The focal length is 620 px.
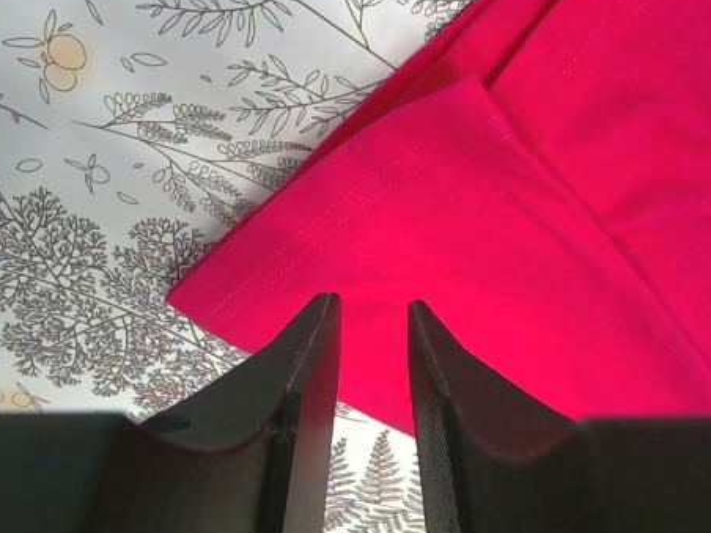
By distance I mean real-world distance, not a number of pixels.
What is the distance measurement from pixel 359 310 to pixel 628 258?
9.6 centimetres

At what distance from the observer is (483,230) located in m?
0.20

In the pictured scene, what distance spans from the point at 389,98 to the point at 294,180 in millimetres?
37

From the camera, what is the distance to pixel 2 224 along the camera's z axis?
194 mm

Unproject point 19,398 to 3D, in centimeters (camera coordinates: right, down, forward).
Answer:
(-12.2, 4.8, 22.9)

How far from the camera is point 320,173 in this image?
0.18m

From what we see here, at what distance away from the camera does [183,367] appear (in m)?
0.23

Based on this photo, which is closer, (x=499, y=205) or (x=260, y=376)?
(x=260, y=376)

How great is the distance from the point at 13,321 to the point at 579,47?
202 mm

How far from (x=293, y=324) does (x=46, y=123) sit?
10.9 cm

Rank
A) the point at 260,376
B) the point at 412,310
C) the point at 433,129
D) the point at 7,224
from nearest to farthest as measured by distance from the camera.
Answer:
the point at 260,376
the point at 412,310
the point at 433,129
the point at 7,224

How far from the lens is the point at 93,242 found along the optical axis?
7.87 inches

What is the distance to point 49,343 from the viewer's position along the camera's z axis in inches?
8.57

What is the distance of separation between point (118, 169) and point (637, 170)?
0.537ft

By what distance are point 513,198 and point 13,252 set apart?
6.27 inches

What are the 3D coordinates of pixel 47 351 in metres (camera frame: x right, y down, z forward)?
(-0.107, 0.029, 0.219)

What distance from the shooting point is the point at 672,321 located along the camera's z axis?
0.22 metres

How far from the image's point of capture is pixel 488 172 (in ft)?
0.59

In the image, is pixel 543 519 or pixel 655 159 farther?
pixel 655 159

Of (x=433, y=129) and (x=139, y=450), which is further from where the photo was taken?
(x=433, y=129)

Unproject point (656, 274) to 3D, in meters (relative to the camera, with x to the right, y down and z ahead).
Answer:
(0.109, 0.003, 0.219)

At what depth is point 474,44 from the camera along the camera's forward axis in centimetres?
17.3

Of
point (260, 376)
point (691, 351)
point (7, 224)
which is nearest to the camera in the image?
point (260, 376)
